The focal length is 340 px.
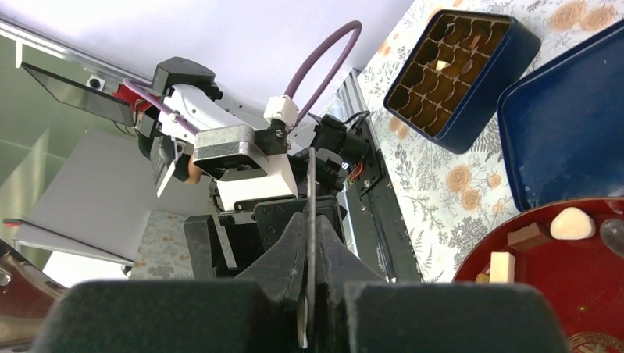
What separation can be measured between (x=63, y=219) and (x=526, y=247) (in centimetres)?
248.5

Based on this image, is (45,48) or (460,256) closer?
(460,256)

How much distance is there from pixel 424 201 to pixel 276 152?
1.120 ft

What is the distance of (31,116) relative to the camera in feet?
9.520

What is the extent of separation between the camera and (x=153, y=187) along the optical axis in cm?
253.9

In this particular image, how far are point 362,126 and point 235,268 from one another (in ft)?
1.776

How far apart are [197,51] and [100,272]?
6.669ft

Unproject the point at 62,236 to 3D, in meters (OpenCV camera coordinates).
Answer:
(-1.508, 0.360, 2.027)

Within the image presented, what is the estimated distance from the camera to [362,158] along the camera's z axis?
2.290 feet

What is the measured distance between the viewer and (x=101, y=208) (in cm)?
223.8

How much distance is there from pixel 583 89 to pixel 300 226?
1.342ft

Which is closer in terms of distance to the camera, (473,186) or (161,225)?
(473,186)

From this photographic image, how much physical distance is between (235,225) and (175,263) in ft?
7.148

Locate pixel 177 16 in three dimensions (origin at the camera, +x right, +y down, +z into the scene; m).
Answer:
(-0.311, -0.370, 0.779)

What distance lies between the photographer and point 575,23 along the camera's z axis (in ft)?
1.306

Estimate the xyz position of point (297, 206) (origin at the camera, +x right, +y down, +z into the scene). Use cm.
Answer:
(-1.0, 2.1, 23.7)

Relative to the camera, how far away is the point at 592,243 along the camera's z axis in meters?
0.310

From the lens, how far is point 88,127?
9.125 feet

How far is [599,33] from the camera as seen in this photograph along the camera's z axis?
0.361 m

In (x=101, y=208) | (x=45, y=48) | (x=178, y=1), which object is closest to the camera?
(x=178, y=1)

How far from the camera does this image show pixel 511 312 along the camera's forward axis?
0.031 m

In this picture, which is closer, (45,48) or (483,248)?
(483,248)

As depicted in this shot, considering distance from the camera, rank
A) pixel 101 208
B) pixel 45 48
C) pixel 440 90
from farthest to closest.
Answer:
pixel 101 208 → pixel 45 48 → pixel 440 90
